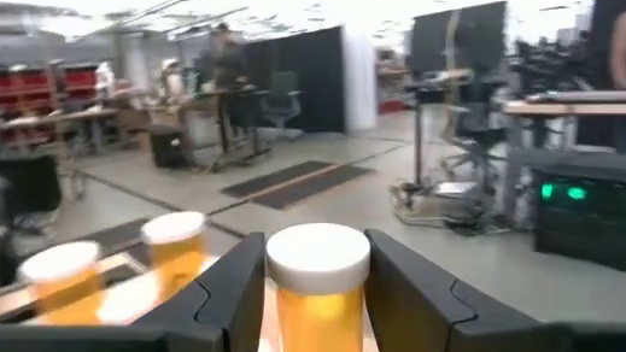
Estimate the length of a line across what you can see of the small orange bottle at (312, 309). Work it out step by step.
True span ≈ 2.1 cm
Endpoints: (278, 309), (362, 309)
Span in the image = 362 − 278 = 84 px
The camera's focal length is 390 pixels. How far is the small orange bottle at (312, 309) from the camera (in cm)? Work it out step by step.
Distance from the camera = focal length × true span / span in the image = 390 × 2.1 / 84 = 9.8 cm
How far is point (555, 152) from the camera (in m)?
2.331
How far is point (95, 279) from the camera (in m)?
0.266
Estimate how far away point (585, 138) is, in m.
2.329
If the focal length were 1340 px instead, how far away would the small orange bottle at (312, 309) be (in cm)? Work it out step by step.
Distance from the camera = focal length × true span / span in the image = 1340 × 2.1 / 84 = 33.5 cm
